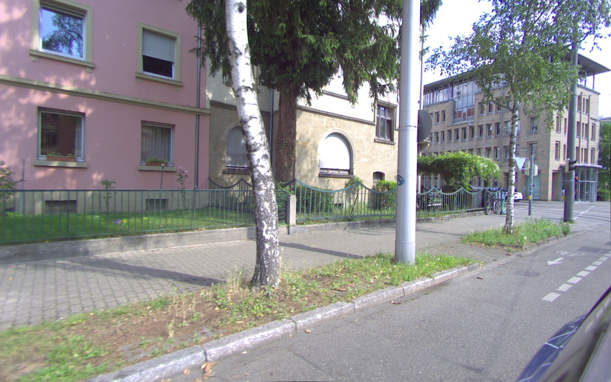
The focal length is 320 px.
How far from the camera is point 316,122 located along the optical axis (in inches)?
551

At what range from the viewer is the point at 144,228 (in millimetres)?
6883

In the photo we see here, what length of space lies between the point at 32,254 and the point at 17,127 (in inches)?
257

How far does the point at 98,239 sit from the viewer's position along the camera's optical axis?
5.75 m

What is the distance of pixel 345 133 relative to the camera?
15.2 meters

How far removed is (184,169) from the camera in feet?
40.7

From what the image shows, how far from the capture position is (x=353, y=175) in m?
15.6

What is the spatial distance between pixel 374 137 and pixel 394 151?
1.84 metres

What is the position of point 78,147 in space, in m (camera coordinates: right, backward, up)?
(-7.64, -10.83, 1.30)

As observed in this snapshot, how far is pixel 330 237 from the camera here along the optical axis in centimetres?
834

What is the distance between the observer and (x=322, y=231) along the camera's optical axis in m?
8.93

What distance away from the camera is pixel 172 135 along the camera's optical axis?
12308 mm

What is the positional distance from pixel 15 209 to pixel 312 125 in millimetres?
10552

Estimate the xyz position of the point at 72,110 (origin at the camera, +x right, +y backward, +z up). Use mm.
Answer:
(-7374, -10160, 2374)

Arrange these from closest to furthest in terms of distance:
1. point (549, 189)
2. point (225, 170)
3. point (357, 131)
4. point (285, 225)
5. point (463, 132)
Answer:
point (285, 225)
point (225, 170)
point (357, 131)
point (549, 189)
point (463, 132)

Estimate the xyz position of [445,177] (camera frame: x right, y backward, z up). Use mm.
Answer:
(9548, -21011, 607)

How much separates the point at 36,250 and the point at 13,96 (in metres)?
6.91

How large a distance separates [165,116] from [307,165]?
5.91 meters

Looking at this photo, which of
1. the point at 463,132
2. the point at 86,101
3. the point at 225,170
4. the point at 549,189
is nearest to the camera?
the point at 86,101

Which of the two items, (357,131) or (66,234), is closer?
(66,234)

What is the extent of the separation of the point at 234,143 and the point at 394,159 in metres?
8.91

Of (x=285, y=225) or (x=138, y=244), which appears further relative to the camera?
(x=285, y=225)
